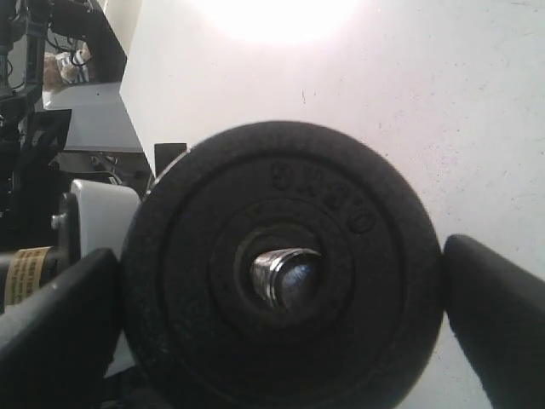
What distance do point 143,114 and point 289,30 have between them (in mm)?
459

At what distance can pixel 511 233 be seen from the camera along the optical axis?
9.92 inches

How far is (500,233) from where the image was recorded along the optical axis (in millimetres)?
257

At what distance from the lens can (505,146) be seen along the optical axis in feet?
0.85

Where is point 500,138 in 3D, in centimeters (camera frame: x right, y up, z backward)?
(14.2, 3.0, -26.3)

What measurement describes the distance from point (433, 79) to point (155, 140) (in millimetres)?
562

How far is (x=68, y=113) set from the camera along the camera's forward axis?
5.698ft

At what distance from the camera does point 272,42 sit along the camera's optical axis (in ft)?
1.58

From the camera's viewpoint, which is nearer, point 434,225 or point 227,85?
point 434,225

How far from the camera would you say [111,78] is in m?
1.60

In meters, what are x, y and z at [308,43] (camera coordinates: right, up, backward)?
(0.038, 0.144, -0.426)

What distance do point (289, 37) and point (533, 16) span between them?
0.25 meters

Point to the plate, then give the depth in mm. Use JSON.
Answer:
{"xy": [281, 205], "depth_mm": 103}

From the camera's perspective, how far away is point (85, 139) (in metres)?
1.78

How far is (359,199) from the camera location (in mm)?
104

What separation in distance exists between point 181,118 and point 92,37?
37.58 inches

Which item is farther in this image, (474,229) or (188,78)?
(188,78)

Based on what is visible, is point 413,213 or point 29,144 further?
point 29,144
